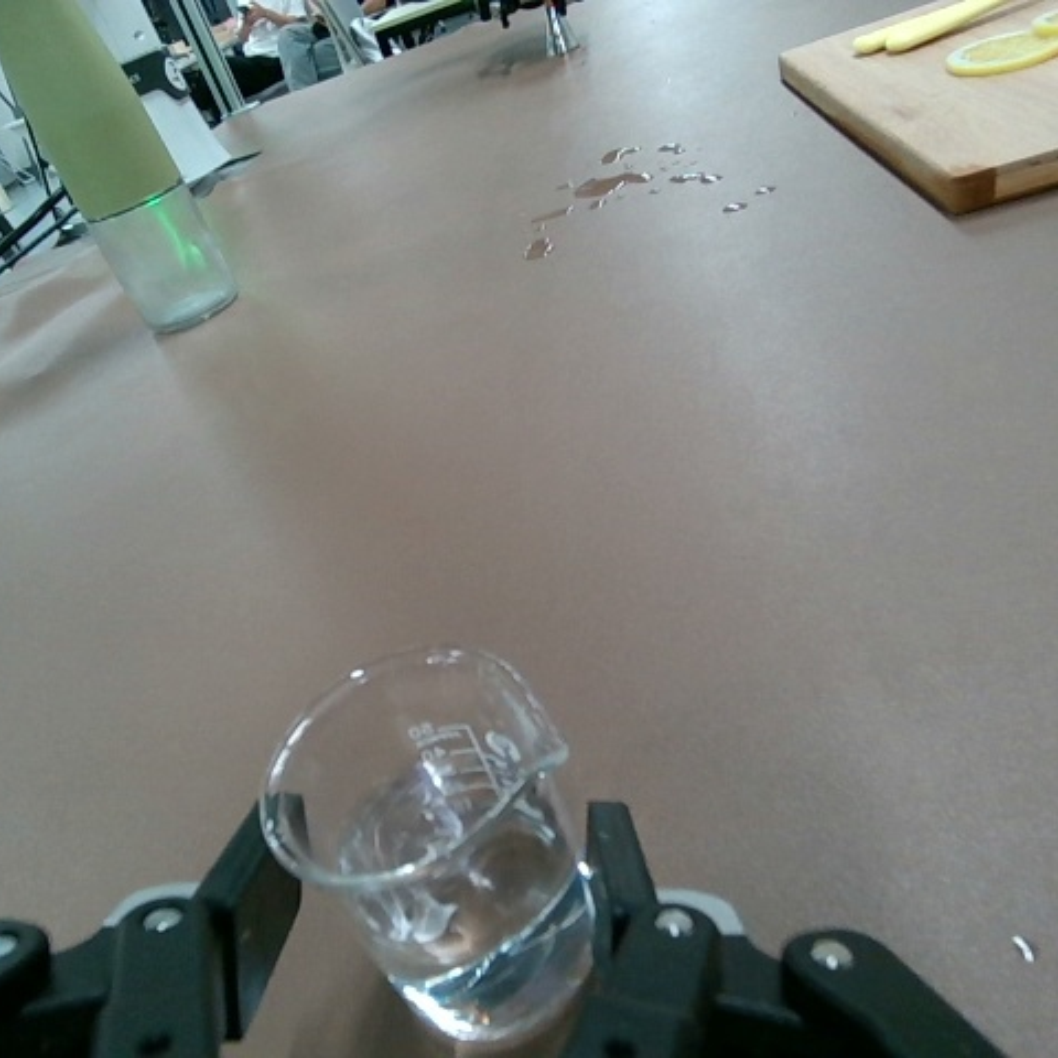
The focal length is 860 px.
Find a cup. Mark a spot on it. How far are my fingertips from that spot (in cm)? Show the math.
Where the fingertips would meet: at (445, 843), depth ≈ 16.4 cm
Cup: at (411, 803), depth ≈ 15.5 cm
Ahead = object depth − fingertip depth = 15.5 − 16.4 = -0.9 cm
Right of the fingertips ≈ -0.6 cm
Down from the fingertips ≈ -1.1 cm
Straight-line distance = √(ahead² + right² + down²) = √((-0.9)² + (-0.6)² + (-1.1)²) = 1.5 cm
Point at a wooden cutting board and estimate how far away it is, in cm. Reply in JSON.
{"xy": [973, 142], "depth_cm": 37.2}
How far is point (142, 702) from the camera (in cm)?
26.6
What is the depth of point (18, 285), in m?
0.894
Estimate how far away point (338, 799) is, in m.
0.152
